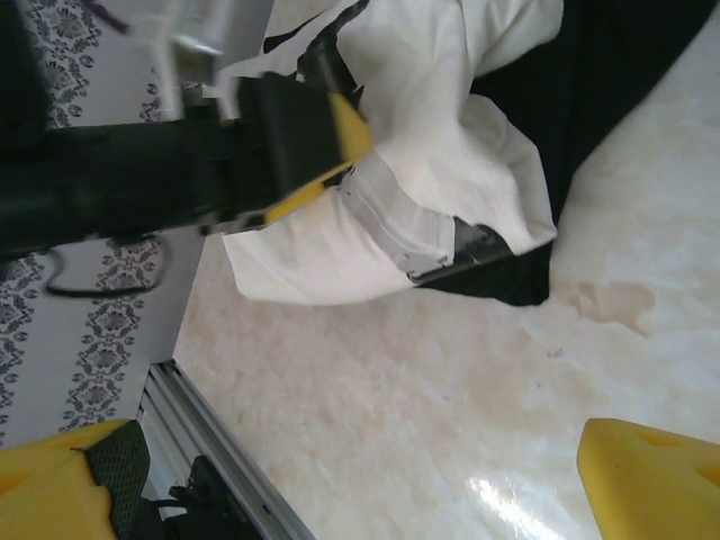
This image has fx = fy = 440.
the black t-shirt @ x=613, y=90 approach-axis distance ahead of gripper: 20.6 cm
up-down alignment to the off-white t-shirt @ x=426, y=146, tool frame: up by 3.1 cm
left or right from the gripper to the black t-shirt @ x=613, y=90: right
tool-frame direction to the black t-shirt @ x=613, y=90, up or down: up
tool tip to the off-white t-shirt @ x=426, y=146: 18.1 cm
